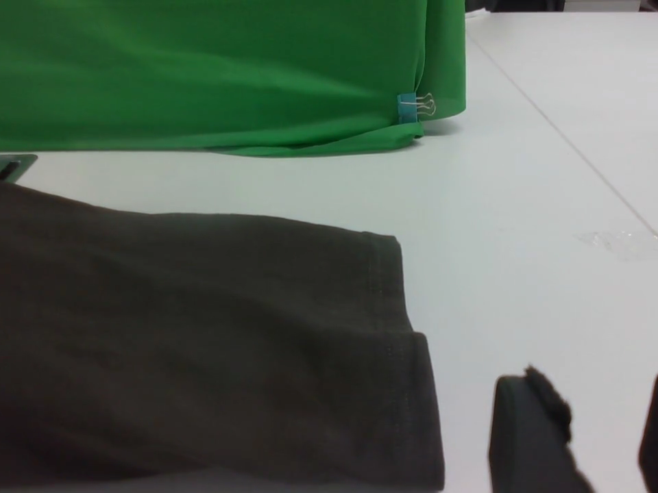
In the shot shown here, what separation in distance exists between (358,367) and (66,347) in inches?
6.14

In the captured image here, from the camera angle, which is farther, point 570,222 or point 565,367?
point 570,222

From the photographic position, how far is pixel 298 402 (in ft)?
1.008

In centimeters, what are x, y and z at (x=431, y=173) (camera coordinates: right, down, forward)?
(10.0, -7.1, 60.2)

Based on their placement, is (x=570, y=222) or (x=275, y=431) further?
(x=570, y=222)

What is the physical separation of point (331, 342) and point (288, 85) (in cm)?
37.7

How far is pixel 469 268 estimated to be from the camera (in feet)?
1.492

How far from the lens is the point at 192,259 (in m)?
0.403

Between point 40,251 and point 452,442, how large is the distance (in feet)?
0.905

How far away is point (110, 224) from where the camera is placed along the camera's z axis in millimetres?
430

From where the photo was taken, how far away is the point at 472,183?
22.89 inches

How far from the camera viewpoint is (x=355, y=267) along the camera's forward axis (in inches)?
16.32

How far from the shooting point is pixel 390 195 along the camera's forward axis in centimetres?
56.5

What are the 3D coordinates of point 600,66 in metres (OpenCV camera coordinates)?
(0.402, -0.267, 0.909)

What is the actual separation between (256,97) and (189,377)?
0.390 metres

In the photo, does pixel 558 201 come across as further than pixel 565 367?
Yes

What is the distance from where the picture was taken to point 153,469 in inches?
11.33
